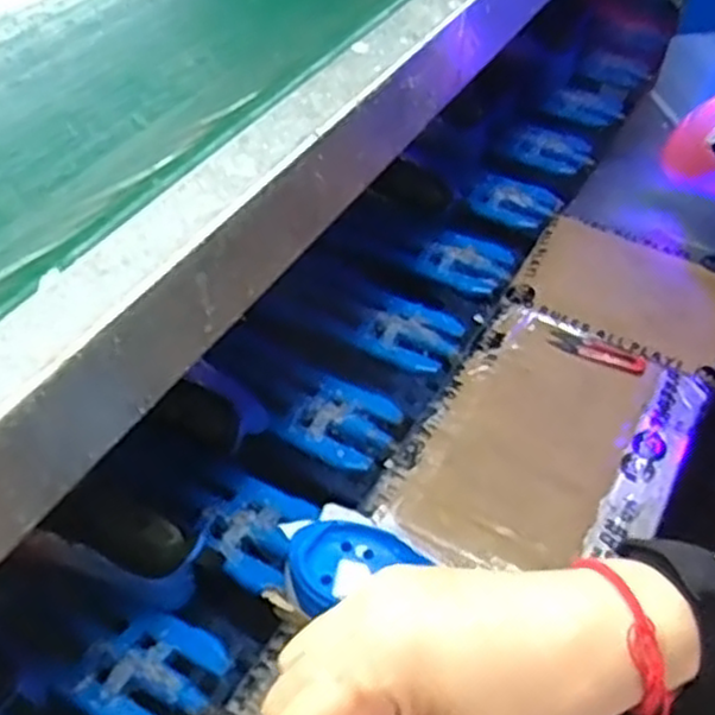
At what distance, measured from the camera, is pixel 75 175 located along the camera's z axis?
453 millimetres

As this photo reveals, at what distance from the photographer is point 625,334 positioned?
875mm

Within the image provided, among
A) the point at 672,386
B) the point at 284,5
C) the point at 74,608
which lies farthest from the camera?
the point at 672,386

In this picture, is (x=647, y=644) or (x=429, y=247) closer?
(x=647, y=644)

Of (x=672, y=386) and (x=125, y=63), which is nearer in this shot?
(x=125, y=63)

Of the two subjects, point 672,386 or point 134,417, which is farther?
point 672,386

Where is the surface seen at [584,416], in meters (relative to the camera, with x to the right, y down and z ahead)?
(0.220, 0.057, 0.793)

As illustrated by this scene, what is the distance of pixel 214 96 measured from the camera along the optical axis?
19.89 inches

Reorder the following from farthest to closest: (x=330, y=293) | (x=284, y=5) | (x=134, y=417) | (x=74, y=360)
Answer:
1. (x=330, y=293)
2. (x=284, y=5)
3. (x=134, y=417)
4. (x=74, y=360)

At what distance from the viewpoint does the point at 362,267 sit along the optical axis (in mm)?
1047

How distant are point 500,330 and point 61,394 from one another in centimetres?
57.5

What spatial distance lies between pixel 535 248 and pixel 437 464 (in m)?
0.357

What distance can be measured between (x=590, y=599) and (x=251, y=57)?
1.341 ft

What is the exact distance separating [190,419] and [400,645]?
591 mm

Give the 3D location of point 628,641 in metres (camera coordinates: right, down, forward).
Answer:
(0.084, 0.087, 0.256)

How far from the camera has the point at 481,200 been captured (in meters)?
1.080

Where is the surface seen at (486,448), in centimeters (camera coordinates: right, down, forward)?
(12.0, 8.4, 77.1)

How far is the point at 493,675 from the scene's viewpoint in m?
0.243

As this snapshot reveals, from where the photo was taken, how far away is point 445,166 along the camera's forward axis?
3.533ft

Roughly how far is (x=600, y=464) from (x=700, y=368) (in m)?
0.177

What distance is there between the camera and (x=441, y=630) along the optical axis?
244mm

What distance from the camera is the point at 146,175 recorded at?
45.1 centimetres
